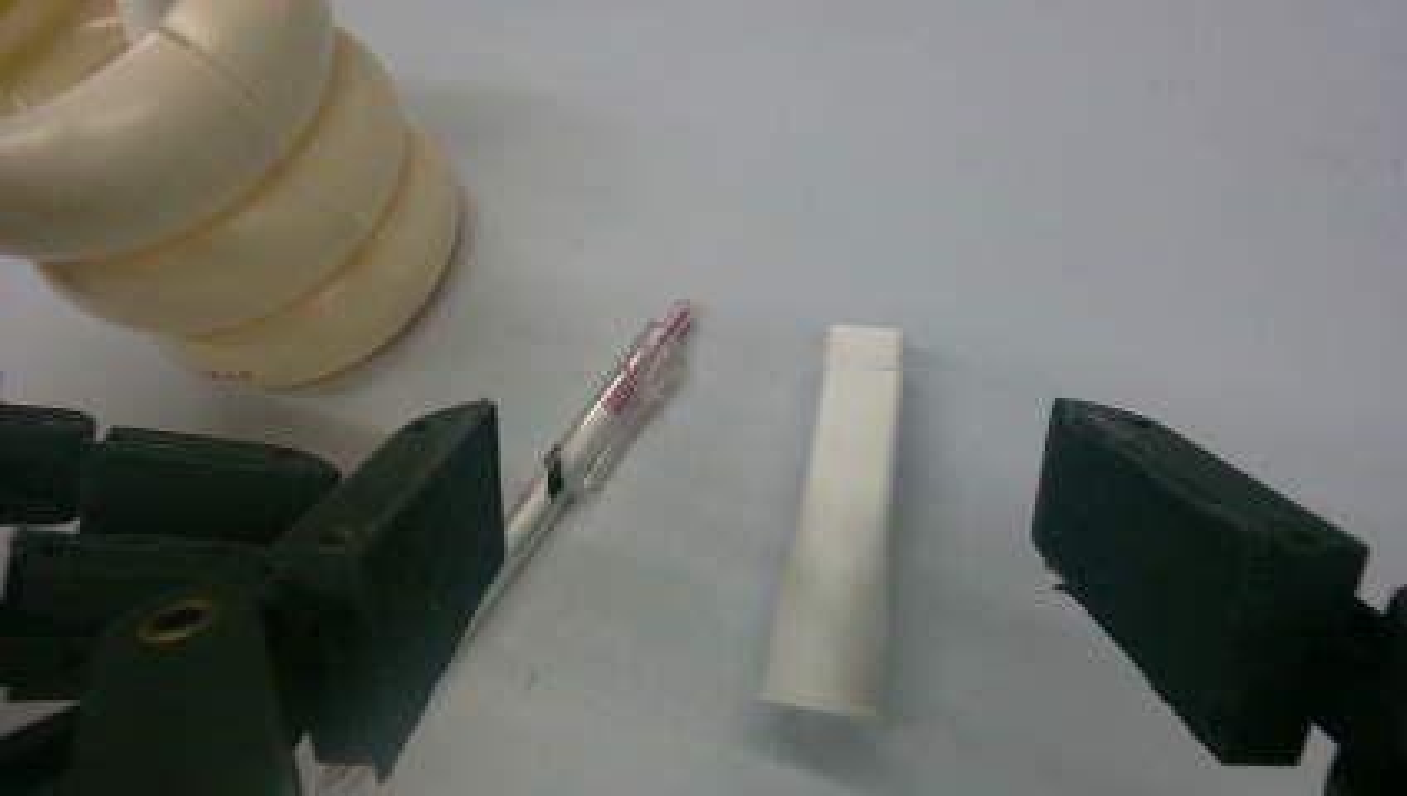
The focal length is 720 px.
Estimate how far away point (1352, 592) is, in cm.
6.4
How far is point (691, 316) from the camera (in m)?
0.205
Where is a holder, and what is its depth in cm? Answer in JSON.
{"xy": [250, 184], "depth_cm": 16.3}
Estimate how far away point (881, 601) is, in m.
0.146
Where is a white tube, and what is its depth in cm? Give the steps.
Position in the image: (847, 512)
Edge pixels: (818, 713), (892, 328)
Size in pixels = sqrt((892 - 818)**2 + (713 - 328)**2) = 392 px
Actual size ~ 8.6 cm
Distance from the camera = focal length * actual size / size in pixels = 720 * 8.6 / 392 = 15.8 cm
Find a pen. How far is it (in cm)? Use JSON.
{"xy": [612, 412], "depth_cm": 19.1}
